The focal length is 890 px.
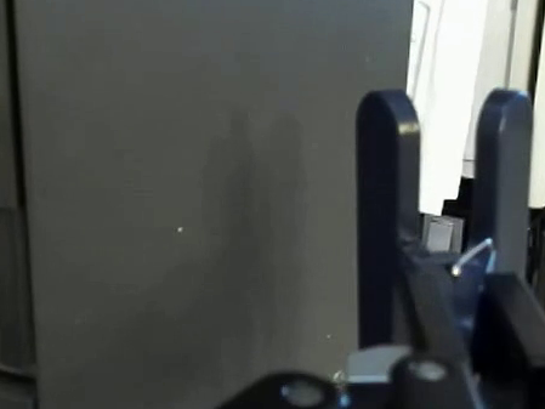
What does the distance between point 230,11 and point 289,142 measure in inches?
2.15

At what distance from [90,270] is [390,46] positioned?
0.556 ft

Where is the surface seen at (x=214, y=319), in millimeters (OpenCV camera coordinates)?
(-17, 34, 259)

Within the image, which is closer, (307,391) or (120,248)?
(307,391)

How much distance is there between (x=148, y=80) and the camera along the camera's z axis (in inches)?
8.34

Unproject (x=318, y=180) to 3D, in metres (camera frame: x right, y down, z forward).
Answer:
(0.016, -0.008, 0.300)

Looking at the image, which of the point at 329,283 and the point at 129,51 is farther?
the point at 329,283

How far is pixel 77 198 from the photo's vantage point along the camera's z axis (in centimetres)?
19.9

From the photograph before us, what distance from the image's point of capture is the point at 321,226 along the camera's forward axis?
0.309 m

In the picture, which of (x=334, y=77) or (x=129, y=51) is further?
(x=334, y=77)

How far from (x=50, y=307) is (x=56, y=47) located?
0.057m

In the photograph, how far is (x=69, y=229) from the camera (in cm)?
19.8

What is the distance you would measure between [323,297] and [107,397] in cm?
11.8

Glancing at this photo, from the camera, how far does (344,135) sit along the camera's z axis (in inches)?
12.34

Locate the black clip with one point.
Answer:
(466, 299)

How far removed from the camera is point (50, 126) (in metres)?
0.187

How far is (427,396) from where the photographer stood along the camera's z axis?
0.117 meters

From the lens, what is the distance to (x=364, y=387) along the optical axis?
0.130 metres
